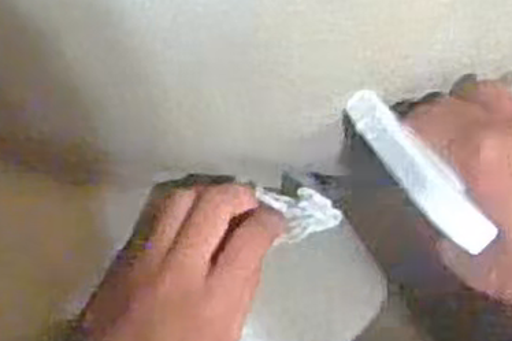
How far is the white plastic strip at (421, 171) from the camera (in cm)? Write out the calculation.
Endpoints: (347, 101), (489, 246)
Real span: about 9.3 cm
Span in the image = sqrt((489 - 347)^2 + (246 - 101)^2) = 203 px
Focal length: about 950 px
Distance = focal length * real span / span in the image = 950 * 9.3 / 203 = 43.5 cm
